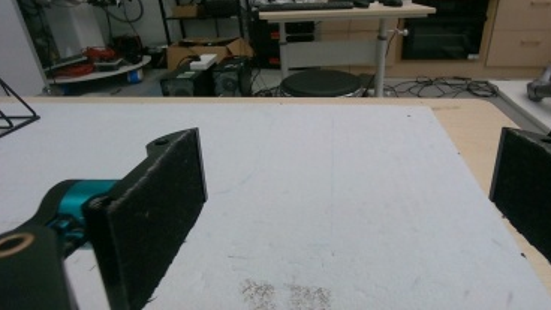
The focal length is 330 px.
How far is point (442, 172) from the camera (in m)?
0.292
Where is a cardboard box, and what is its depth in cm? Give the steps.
Position in the image: (225, 47)
Endpoints: (167, 56), (246, 43)
Span in pixels = √((246 − 167)² + (56 − 43)²) = 80 px
Actual span ≈ 63.2 cm
Distance from the camera = focal length × actual span / span in pixels = 330 × 63.2 / 80 = 260.7 cm
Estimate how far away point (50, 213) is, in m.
0.063
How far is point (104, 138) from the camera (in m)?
0.362
